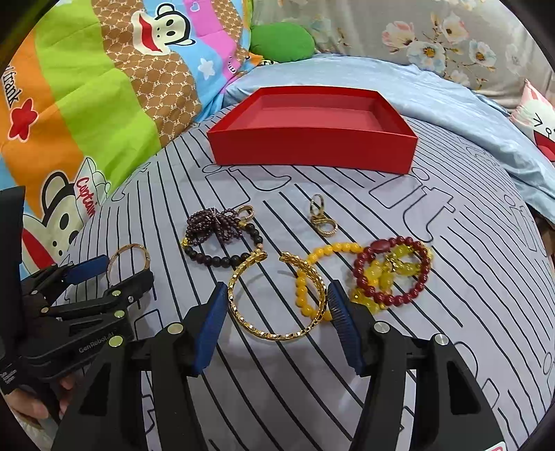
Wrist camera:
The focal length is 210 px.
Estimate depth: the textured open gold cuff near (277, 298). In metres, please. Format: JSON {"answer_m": 0.146}
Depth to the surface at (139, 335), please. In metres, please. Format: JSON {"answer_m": 0.130}
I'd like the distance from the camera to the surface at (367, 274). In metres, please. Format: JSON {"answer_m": 0.137}
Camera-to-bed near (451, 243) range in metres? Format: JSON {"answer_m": 0.152}
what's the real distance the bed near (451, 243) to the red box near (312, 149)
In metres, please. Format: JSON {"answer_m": 0.173}
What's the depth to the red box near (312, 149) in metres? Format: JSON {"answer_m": 0.219}
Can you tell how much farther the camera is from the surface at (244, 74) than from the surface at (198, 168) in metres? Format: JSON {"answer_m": 0.308}
